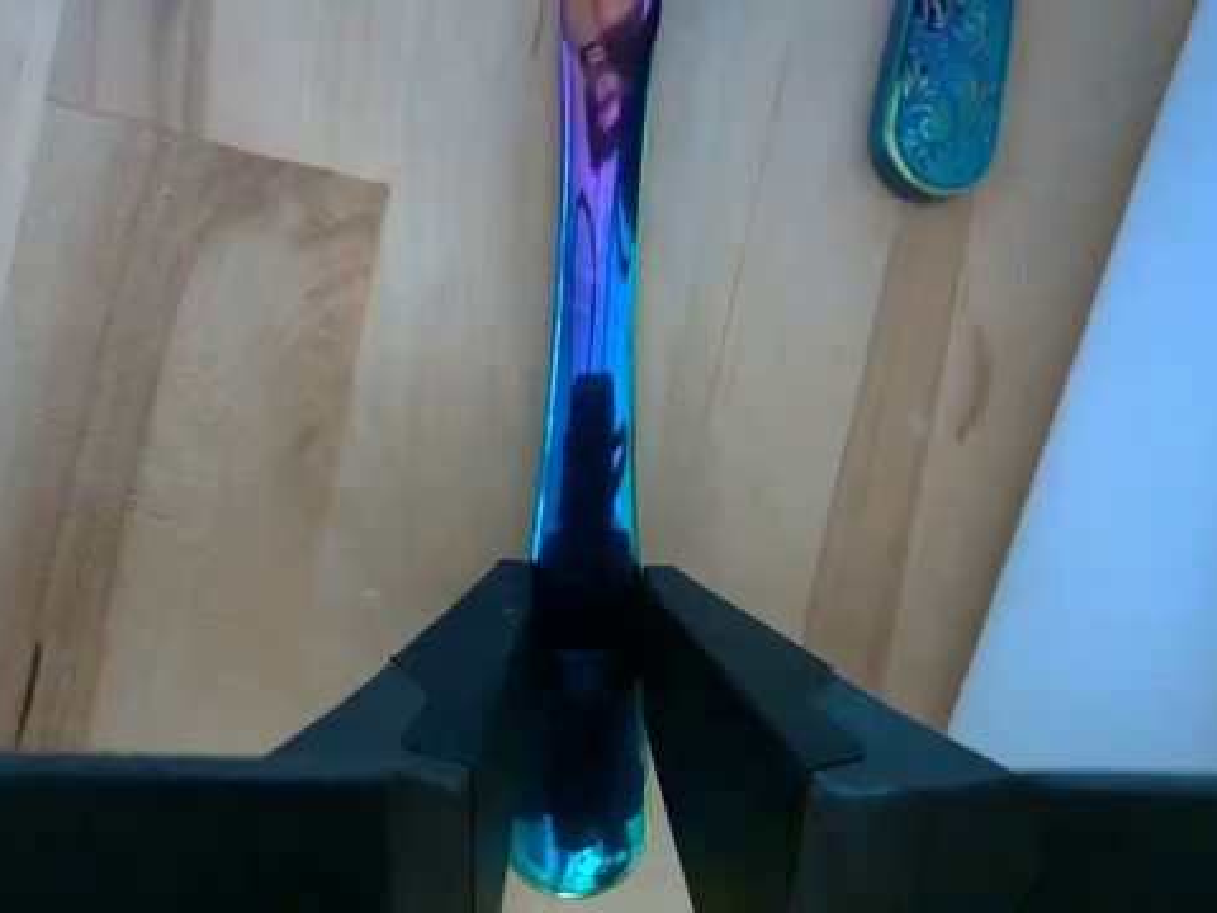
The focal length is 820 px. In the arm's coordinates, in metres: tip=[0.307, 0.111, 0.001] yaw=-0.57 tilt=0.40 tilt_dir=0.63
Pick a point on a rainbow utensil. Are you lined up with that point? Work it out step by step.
Rainbow utensil: pixel (597, 381)
Spot straight below the gripper: (585, 608)
Gap right in the picture ≈ 0.001 m
Gap up in the picture ≈ 0.029 m
Picture right, in the arm's axes = (cos(yaw), sin(yaw)) = (cos(-0.57), sin(-0.57)) = (0.842, -0.540)
Picture up, in the arm's axes = (-sin(yaw), cos(yaw)) = (0.540, 0.842)
Move = gap right × picture right + gap up × picture up = 0.001 × (0.842, -0.540) + 0.029 × (0.540, 0.842) = (0.017, 0.024) m
Goal = tip + move = (0.307, 0.111) + (0.017, 0.024) = (0.324, 0.135) m
Length of the move = √(0.017² + 0.024²) = 0.029 m
Lined up (within 0.02 m)? 0.029 ≥ 0.02, so no
